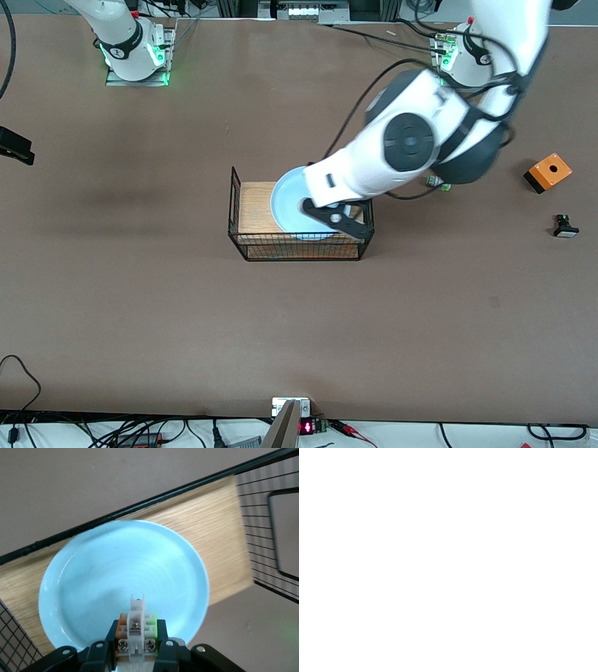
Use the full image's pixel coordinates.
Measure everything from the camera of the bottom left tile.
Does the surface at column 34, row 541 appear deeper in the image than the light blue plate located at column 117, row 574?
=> yes
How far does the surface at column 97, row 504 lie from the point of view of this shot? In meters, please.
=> 0.334 m
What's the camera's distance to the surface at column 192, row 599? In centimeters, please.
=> 26.9 cm
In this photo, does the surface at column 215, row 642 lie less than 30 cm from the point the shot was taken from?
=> no
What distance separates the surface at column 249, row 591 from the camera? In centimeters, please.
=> 46.8 cm
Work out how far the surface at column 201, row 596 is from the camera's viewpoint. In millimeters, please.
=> 264 mm
